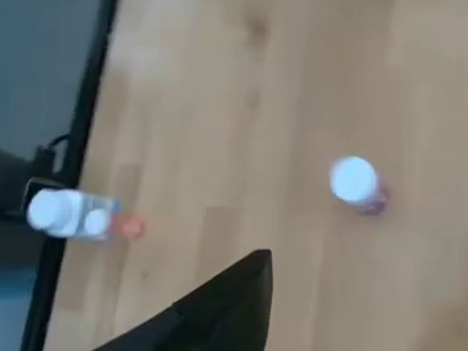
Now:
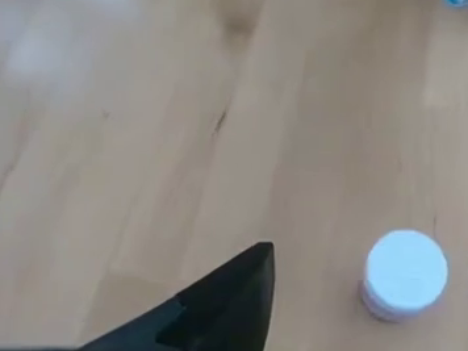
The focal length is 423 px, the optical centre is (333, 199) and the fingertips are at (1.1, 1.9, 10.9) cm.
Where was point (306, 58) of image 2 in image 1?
[305, 45]
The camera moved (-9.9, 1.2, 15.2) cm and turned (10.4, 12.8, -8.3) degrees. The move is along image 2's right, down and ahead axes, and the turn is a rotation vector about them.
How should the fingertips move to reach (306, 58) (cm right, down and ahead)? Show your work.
Same point in image 1: (305, 45)
Lens distortion: small
With the camera's turn undone = (305, 45) rotated by (-10.4, -12.8, 8.3) degrees = (228, 115)
Parallax in x = 228 - 306 = -78 px
Pixels from centre = 228 - 333 = -105 px
Depth = (focal length · move right - pixels from centre · move ahead) / parallax = (423 · (-9.9) - (-105) · 15.2) / (-78) = (-4187.7 - (-1596)) / (-78) = -2591.7 / (-78) = 33.2 cm
Right of the camera = (x - centre x) · depth / focal length = (306 - 333) · 33.2 / 423 = -2.1 cm
Down from the camera = (y - centre y) · depth / focal length = (58 - 199) · 33.2 / 423 = -11.1 cm
From the fingertips = (right, down, depth) - fingertips = (-2.1, -11.1, 33.2) - (1.1, 1.9, 10.9) = (-3.2, -13.0, 22.3) cm
Would closing now pinch that exact spot? no
